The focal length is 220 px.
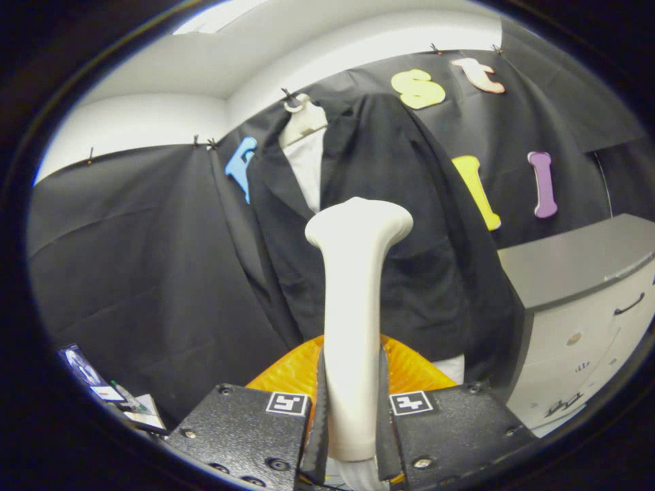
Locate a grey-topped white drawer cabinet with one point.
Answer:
(584, 300)

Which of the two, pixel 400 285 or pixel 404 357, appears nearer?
pixel 404 357

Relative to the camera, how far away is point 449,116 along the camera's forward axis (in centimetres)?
58.7

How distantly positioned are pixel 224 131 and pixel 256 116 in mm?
660

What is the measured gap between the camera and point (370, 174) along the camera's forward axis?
350mm

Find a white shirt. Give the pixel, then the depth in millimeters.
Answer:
(306,170), 406 millimeters

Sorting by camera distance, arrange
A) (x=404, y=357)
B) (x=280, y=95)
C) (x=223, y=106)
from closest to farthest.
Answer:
1. (x=404, y=357)
2. (x=280, y=95)
3. (x=223, y=106)

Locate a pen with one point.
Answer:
(132, 401)

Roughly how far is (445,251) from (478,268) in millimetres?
76

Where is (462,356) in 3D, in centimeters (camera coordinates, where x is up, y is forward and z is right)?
(-22.8, 28.6, 23.1)

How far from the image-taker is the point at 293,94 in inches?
32.94

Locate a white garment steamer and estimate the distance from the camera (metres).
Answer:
(354, 300), 0.120 metres

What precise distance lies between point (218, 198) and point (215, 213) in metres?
0.11

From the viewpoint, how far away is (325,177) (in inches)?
14.74

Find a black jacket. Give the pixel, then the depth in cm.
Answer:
(429, 228), 31.9 cm

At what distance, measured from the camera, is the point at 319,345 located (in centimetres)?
12.0

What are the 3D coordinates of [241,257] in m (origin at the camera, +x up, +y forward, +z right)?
(-0.065, 1.019, -0.425)

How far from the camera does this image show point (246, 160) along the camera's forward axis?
922 millimetres

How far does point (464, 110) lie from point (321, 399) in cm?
96.5

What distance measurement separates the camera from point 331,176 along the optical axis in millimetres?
368

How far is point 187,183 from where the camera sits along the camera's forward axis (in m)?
0.90

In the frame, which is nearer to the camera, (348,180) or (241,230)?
(348,180)
